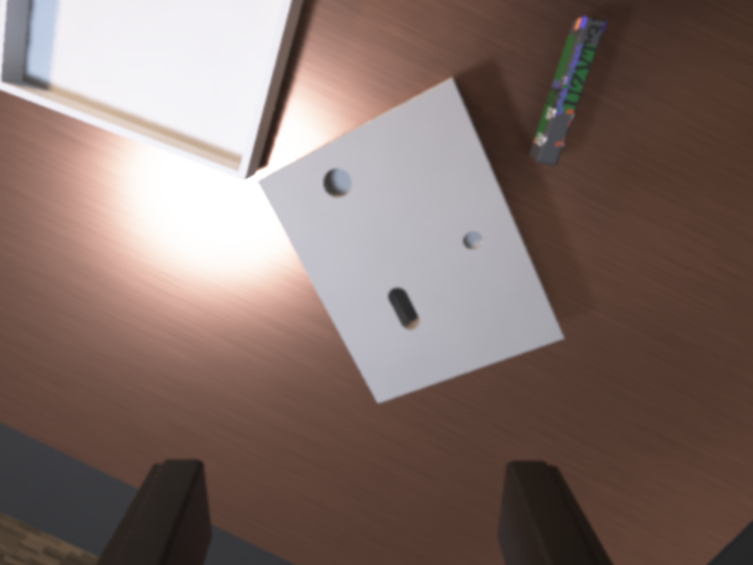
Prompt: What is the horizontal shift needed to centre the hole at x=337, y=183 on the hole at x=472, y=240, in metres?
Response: 0.067

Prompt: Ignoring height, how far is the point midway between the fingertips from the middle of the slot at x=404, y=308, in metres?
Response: 0.023

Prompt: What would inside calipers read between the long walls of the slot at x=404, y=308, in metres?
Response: 0.010

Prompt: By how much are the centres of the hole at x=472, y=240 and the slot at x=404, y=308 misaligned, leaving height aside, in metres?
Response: 0.047

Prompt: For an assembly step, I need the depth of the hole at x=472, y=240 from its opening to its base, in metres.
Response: 0.003

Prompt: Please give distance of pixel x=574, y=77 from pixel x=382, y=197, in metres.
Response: 0.094

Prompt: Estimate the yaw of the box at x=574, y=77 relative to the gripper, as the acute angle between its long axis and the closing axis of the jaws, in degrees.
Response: 78

